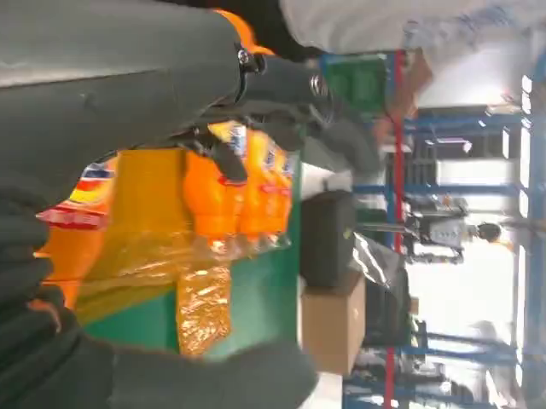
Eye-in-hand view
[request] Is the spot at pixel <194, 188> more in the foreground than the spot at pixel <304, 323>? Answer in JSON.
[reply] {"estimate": true}
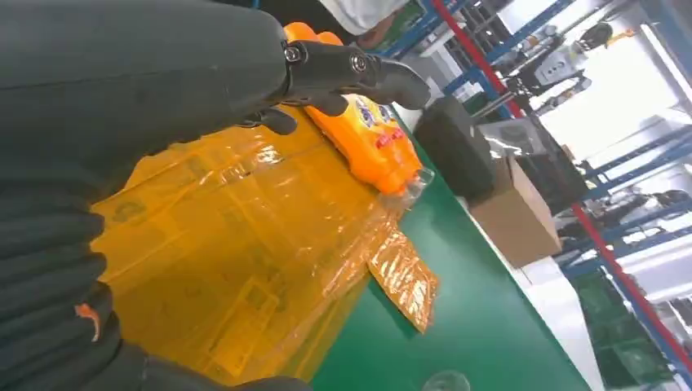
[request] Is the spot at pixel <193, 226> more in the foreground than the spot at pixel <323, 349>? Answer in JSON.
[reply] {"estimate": true}
